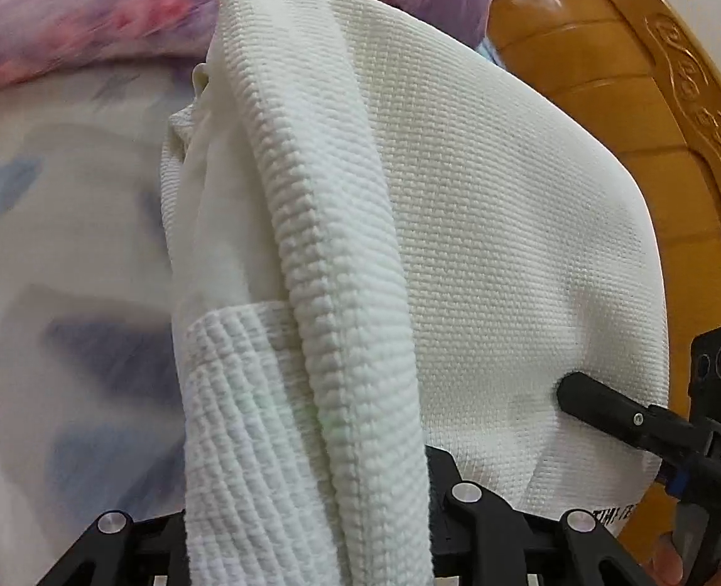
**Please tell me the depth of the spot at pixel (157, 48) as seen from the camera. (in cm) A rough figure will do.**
27 cm

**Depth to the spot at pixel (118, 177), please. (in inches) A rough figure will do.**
11 in

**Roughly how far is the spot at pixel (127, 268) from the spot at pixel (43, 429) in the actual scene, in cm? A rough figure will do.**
14 cm

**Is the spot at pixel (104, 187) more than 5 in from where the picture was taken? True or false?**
True

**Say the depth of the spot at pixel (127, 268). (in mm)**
268 mm

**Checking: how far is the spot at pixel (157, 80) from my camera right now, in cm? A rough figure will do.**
32 cm

